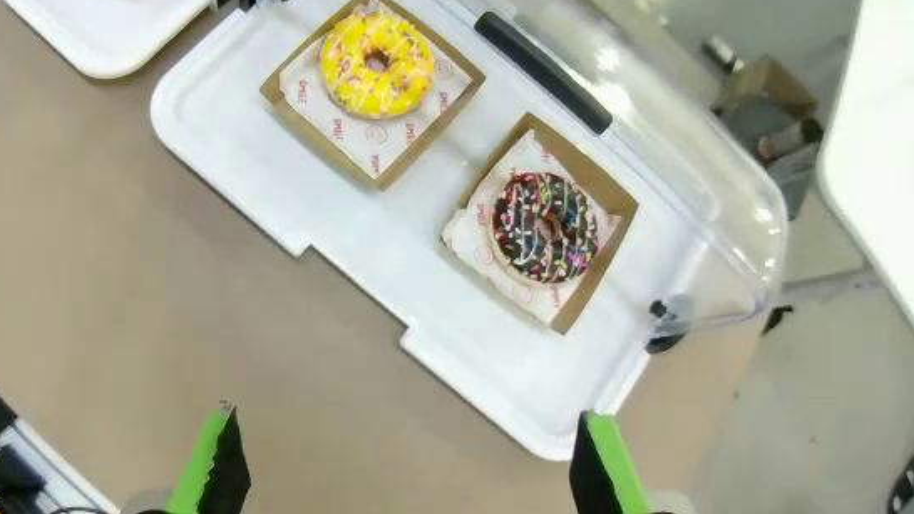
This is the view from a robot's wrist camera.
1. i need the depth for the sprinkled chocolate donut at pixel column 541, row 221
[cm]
47.5 cm
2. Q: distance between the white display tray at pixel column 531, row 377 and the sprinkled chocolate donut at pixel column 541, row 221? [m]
0.128 m
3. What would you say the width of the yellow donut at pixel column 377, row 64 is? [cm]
9.2 cm
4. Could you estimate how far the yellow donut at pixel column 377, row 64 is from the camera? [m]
0.488 m
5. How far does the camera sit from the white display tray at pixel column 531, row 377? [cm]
48.3 cm
